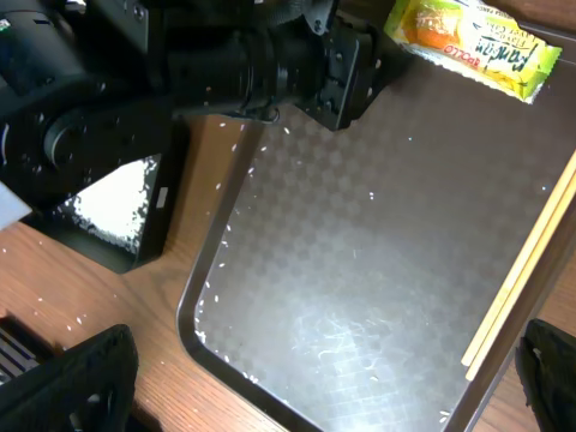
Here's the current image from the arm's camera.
Depth to the surface at (x=357, y=131), please. Give it in centimeters. Round it. Leave out the unit.

35

Between the surface at (x=503, y=245) and the surface at (x=345, y=282), which is further from where the shot was taken?

surface at (x=345, y=282)

how much deeper in the frame is the surface at (x=489, y=229) than the surface at (x=328, y=78)
Give it in centimeters. Round it. Leave out the unit.

5

Any idea how far the surface at (x=465, y=323) is from the surface at (x=409, y=139), in centimeters? Round it. Leave out the unit.

16

Give me the depth of the surface at (x=409, y=139). Give it in centimeters. Round it. Leave out the unit.

33

